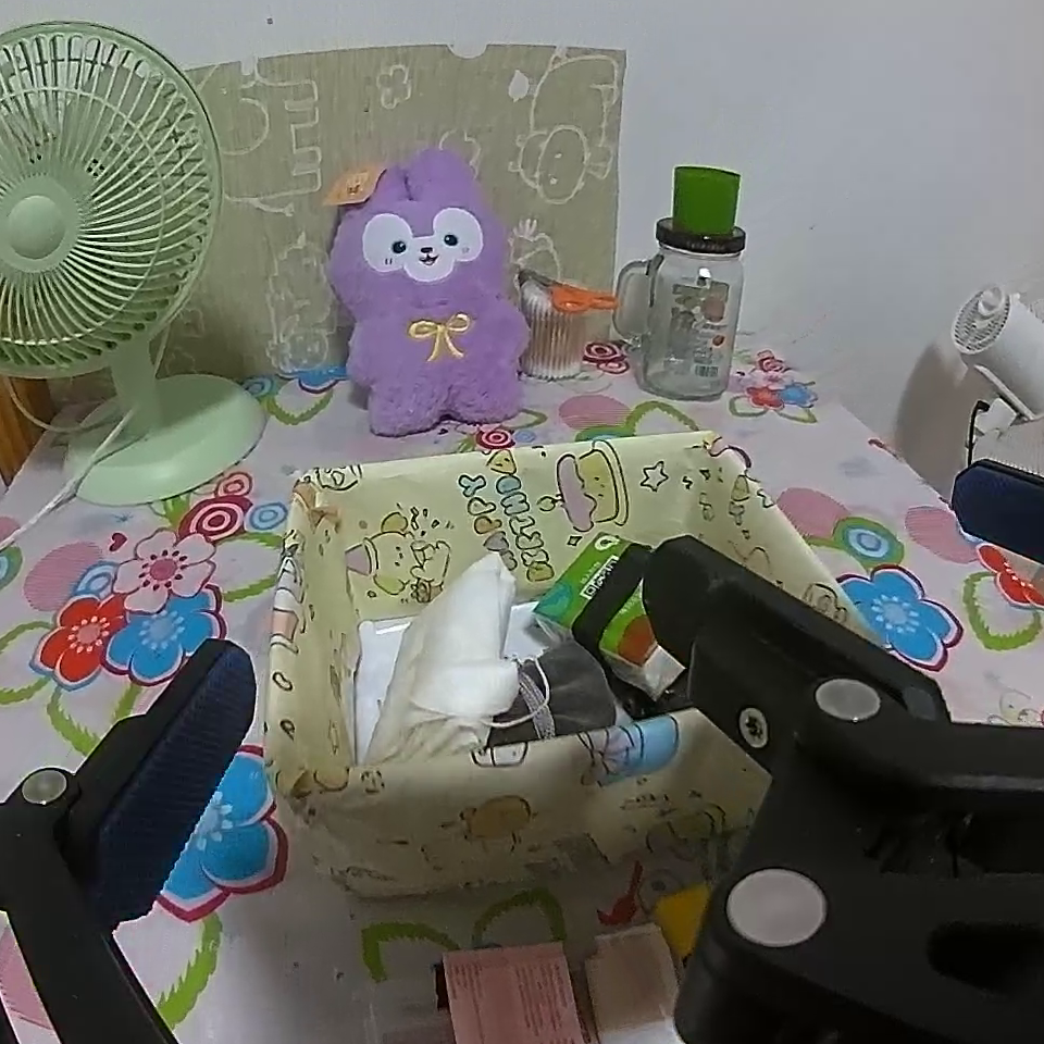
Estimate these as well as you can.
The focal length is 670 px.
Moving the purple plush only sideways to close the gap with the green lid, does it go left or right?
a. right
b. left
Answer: a
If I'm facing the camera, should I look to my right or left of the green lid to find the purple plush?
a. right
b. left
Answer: a
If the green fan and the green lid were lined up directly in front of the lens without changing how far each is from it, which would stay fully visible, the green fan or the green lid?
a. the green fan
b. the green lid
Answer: a
